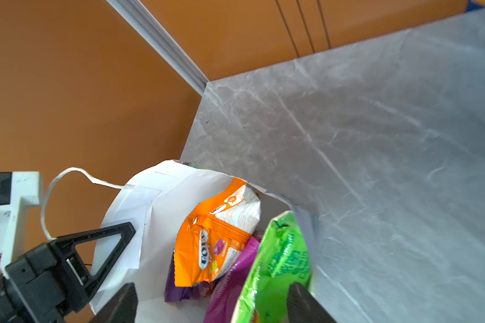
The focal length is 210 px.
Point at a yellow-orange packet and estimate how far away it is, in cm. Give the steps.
Pixel: (217, 229)
Edges: (175, 286), (249, 187)
Size in pixels = √((249 - 175)² + (286 - 187)²) = 124 px
Real size ≈ 13.3 cm
Depth = focal length · real size / size in pixels = 210 · 13.3 / 124 = 22.5 cm
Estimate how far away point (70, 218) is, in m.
0.518
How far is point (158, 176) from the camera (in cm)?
25.5
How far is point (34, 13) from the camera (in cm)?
43.5
